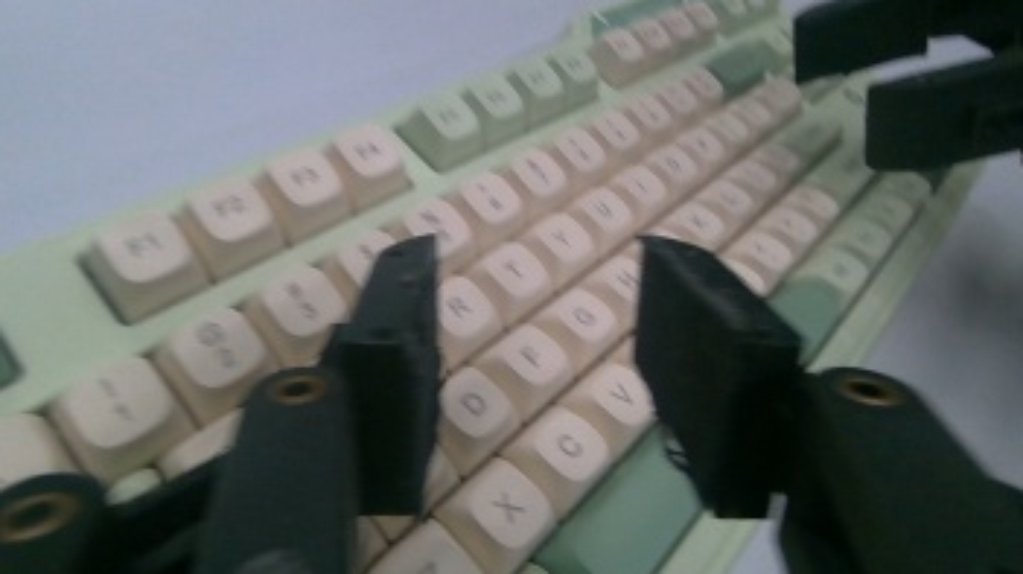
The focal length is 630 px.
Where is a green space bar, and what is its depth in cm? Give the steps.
Pixel: (604, 552)
Endpoints: (592, 494), (662, 559)
Size in the image = sqrt((662 - 592)^2 + (559 - 494)^2) = 96 px
Physical size: about 1.7 cm
Depth = focal length * physical size / size in the image = 630 * 1.7 / 96 = 11.2 cm
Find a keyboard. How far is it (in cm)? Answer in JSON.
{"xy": [68, 359], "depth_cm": 11.2}
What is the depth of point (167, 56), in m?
0.216
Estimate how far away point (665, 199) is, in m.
0.183
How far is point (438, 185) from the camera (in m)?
0.165
